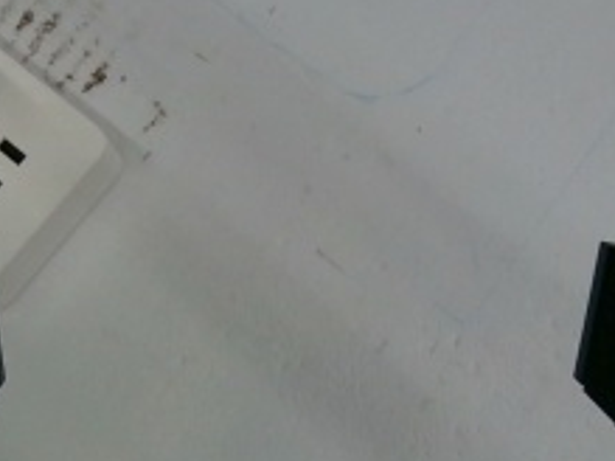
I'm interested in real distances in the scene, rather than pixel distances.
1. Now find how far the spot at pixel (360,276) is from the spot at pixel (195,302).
Roughly 68 millimeters in a straight line.
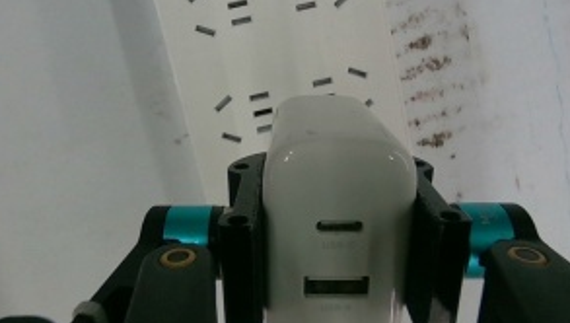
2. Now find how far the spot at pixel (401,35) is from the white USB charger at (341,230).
Roughly 136 millimeters in a straight line.
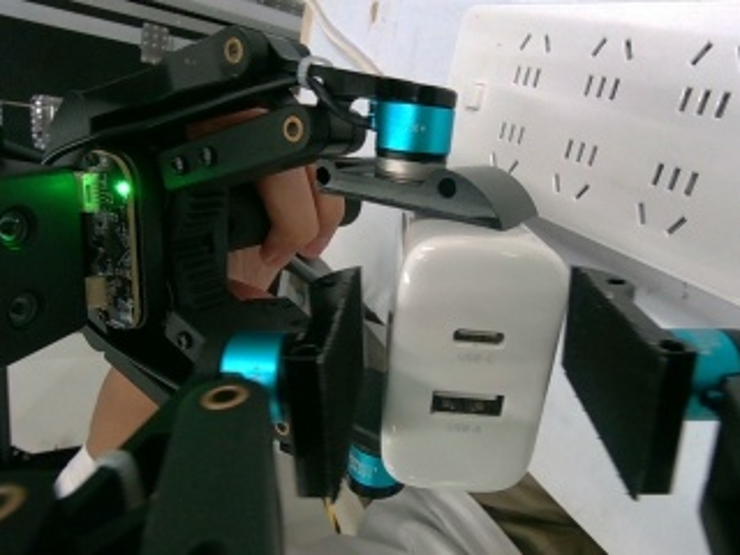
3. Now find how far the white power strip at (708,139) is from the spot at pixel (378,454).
Roughly 142 millimeters in a straight line.
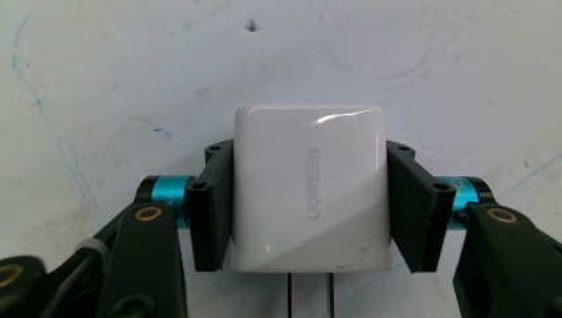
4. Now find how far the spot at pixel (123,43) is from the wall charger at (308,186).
Roughly 108 millimeters in a straight line.
